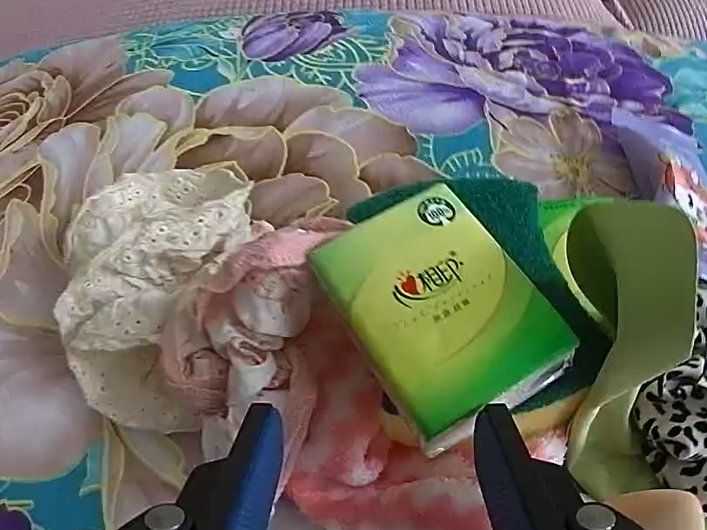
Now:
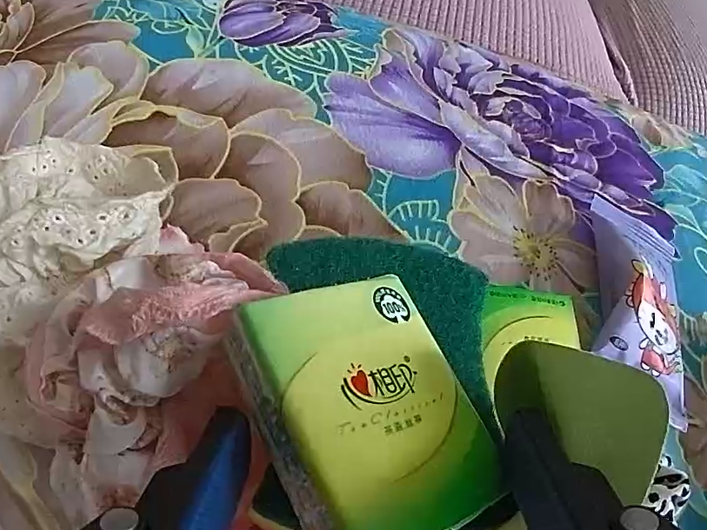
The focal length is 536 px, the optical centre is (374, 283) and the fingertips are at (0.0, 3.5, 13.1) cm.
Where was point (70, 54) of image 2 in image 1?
[116, 107]
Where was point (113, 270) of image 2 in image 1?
[219, 259]
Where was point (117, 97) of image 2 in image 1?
[173, 132]
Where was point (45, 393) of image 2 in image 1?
[185, 373]
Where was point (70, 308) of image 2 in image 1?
[192, 297]
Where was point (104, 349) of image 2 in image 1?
[226, 307]
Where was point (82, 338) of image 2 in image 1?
[206, 302]
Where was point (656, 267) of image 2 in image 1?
[683, 157]
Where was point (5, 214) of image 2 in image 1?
[110, 240]
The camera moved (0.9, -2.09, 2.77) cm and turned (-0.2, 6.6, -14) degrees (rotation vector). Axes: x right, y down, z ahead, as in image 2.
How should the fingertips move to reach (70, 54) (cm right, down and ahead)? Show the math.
In image 1: (116, 107)
Lens distortion: too large to triangulate
Estimated depth ≈ 24.3 cm
Right of the camera ≈ -17.0 cm
Down from the camera ≈ -12.8 cm
From the fingertips = (right, down, depth) - fingertips = (-17.0, -12.8, 24.3) - (0.0, 3.5, 13.1) = (-17.0, -16.3, 11.2) cm
Between the fingers? no
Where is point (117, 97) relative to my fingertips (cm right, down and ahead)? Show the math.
In image 1: (173, 132)
Lens distortion: too large to triangulate
Estimated depth ≈ 23.4 cm
Right of the camera ≈ -12.8 cm
Down from the camera ≈ -9.3 cm
From the fingertips = (right, down, depth) - fingertips = (-12.8, -9.3, 23.4) - (0.0, 3.5, 13.1) = (-12.8, -12.8, 10.3) cm
Between the fingers? no
